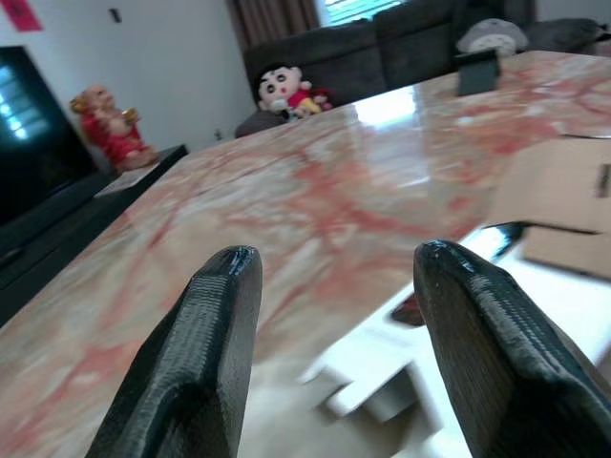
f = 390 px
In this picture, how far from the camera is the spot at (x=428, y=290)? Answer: 0.096 m
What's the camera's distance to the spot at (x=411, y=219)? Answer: 0.362 m
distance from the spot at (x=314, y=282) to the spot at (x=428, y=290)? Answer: 0.229 m
